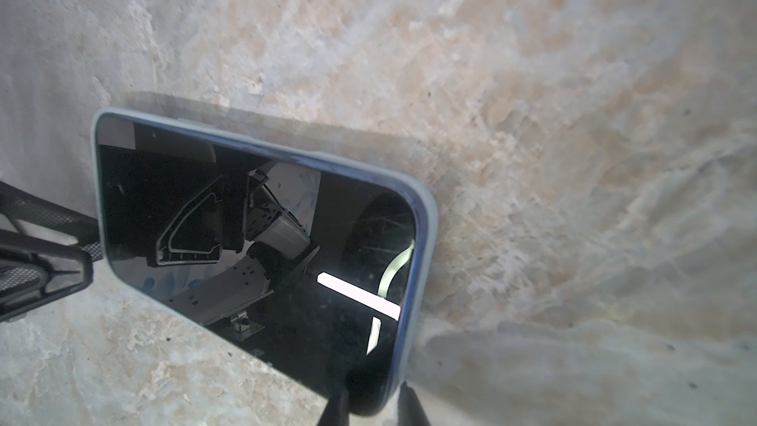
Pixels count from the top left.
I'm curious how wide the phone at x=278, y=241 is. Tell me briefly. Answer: 0.077 m or so.
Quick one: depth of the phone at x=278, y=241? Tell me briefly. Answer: Estimated at 0.107 m.
